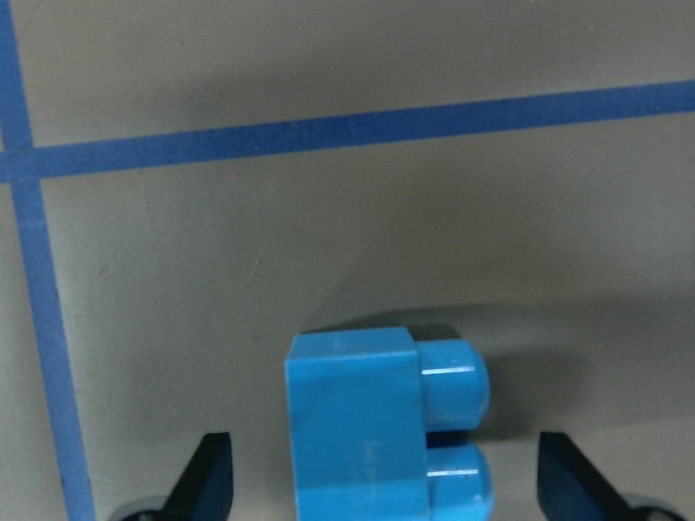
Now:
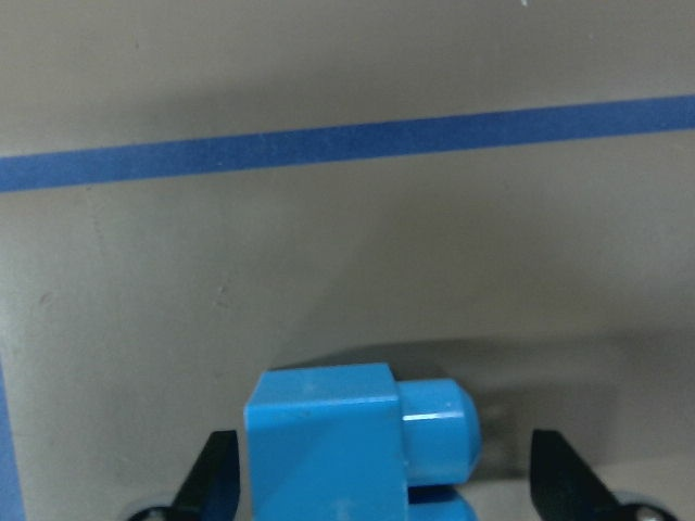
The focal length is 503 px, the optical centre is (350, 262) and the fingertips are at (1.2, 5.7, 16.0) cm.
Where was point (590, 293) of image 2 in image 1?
[588, 263]
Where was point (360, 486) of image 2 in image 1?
[385, 429]
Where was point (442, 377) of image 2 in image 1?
[455, 338]
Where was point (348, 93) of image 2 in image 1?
[370, 83]
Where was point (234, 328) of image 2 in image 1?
[269, 296]
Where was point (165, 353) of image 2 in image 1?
[209, 318]
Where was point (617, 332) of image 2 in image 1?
[612, 299]
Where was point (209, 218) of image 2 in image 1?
[247, 198]
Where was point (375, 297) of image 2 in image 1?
[395, 268]
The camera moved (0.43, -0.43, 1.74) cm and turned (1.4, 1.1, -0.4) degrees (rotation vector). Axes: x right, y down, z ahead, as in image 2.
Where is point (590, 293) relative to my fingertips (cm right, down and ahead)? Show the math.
Same point in image 1: (588, 263)
Lens distortion: small
With the camera's turn undone = (588, 263) rotated by (-1.4, -1.1, 0.4) degrees = (576, 277)
Parallax in y = 277 - 293 = -16 px
Pixels from centre = 277 - 262 = 15 px
Depth = (focal length × move down - pixels from centre × move ahead) / parallax = (503 × (-0.43) - 15 × 1.74) / (-16) = (-216.29 - 26.1) / (-16) = -242.39 / (-16) = 15.1 cm
Right of the camera = (x - centre x) × depth / focal length = (590 - 350) × 15.1 / 503 = 7.2 cm
Down from the camera = (y - centre y) × depth / focal length = (293 - 262) × 15.1 / 503 = 0.9 cm
Offset = (right, down, depth) - fingertips = (7.2, 0.9, 15.1) - (1.2, 5.7, 16.0) = (6.0, -4.8, -0.9) cm
If I closed now, would that point be between the fingertips? no
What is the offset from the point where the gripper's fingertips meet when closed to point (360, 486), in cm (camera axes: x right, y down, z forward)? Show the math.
Same point in image 1: (385, 429)
Lens distortion: small
With the camera's turn undone = (385, 429) rotated by (-1.4, -1.1, 0.4) degrees = (374, 443)
Parallax in y = 443 - 486 = -43 px
Pixels from centre = 443 - 262 = 181 px
Depth = (focal length × move down - pixels from centre × move ahead) / parallax = (503 × (-0.43) - 181 × 1.74) / (-43) = (-216.29 - 314.94) / (-43) = -531.23 / (-43) = 12.4 cm
Right of the camera = (x - centre x) × depth / focal length = (360 - 350) × 12.4 / 503 = 0.2 cm
Down from the camera = (y - centre y) × depth / focal length = (486 - 262) × 12.4 / 503 = 5.5 cm
Offset = (right, down, depth) - fingertips = (0.2, 5.5, 12.4) - (1.2, 5.7, 16.0) = (-1.0, -0.2, -3.6) cm
If I closed now, would that point be between the fingertips? maybe
